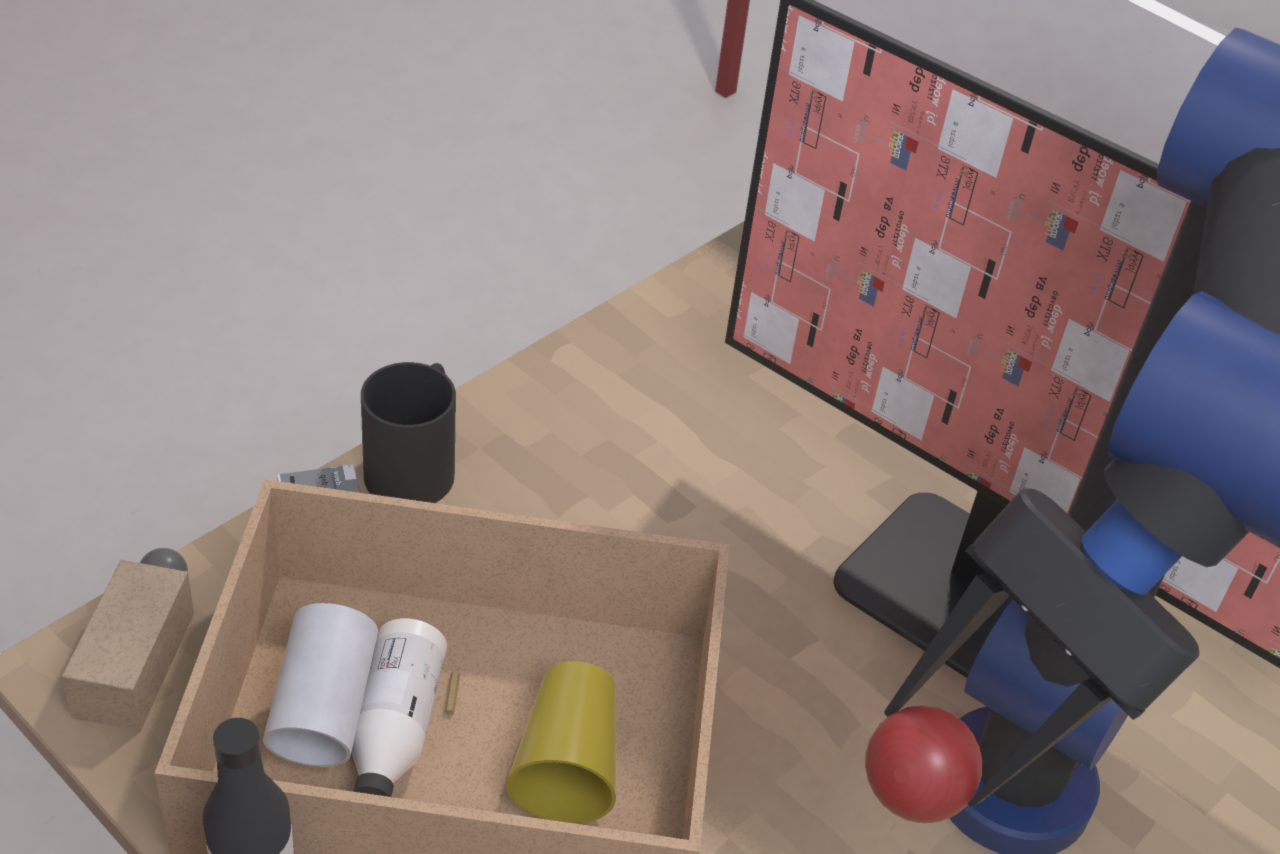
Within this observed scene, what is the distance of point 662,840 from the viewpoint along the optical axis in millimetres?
1248

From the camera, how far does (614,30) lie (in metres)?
3.726

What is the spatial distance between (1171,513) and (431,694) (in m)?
0.706

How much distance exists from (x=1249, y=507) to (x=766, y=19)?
10.101ft

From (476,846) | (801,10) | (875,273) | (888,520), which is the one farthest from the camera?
(888,520)

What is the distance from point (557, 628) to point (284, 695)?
277mm

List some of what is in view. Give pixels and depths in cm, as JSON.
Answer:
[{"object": "bottle", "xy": [397, 703], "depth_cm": 138.4}, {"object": "box", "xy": [128, 645], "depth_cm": 140.7}]

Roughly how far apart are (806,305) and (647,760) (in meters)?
0.422

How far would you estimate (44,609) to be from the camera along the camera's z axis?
2.487 meters

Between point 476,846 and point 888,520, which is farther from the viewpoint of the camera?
point 888,520

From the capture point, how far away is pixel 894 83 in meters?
1.341

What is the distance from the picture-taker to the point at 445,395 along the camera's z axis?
1.606m

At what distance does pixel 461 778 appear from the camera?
1.408 meters

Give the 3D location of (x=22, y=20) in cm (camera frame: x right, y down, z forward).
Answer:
(-127.6, -84.0, 355.7)

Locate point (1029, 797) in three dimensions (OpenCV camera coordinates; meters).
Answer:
(0.314, 0.299, 1.388)

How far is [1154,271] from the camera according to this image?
1.278 metres

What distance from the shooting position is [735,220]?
10.774ft

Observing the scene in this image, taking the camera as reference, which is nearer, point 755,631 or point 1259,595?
point 1259,595
